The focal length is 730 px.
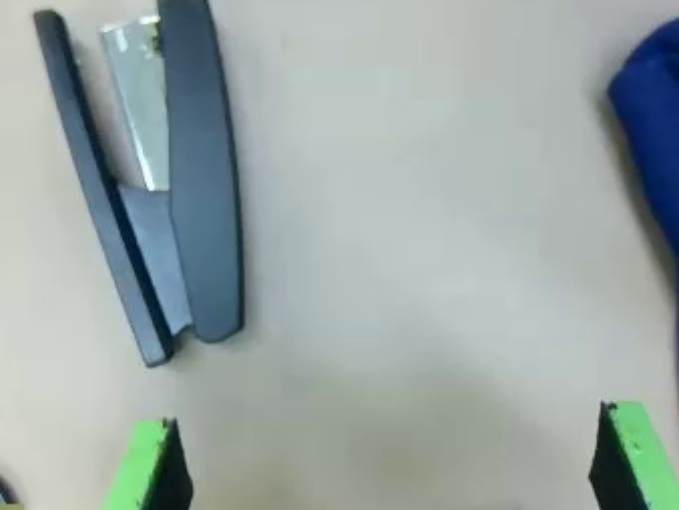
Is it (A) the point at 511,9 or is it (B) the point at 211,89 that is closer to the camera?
(B) the point at 211,89

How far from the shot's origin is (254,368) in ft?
0.80

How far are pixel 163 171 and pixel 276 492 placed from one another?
0.11m

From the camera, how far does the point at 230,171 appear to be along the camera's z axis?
22.1 cm

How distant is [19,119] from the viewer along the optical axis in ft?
0.79

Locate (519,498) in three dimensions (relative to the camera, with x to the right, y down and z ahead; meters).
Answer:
(0.065, 0.088, 0.250)

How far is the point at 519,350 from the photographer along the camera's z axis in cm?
25.4

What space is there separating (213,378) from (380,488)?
2.71 inches

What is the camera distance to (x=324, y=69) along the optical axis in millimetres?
254

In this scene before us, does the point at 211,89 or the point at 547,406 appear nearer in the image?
the point at 211,89

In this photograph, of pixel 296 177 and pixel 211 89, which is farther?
pixel 296 177

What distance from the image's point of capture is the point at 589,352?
0.26 m

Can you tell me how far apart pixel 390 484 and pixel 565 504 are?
0.221 feet

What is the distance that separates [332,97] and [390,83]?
22 mm

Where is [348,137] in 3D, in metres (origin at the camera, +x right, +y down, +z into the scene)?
(0.003, -0.041, 0.253)

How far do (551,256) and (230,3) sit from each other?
0.15 meters

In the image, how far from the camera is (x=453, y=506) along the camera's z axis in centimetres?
24.7

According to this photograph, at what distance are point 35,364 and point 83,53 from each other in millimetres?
111

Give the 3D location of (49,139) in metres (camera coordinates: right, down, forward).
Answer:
(-0.102, -0.040, 0.241)

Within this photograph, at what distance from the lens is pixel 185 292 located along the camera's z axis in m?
0.21

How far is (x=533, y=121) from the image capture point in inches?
10.31
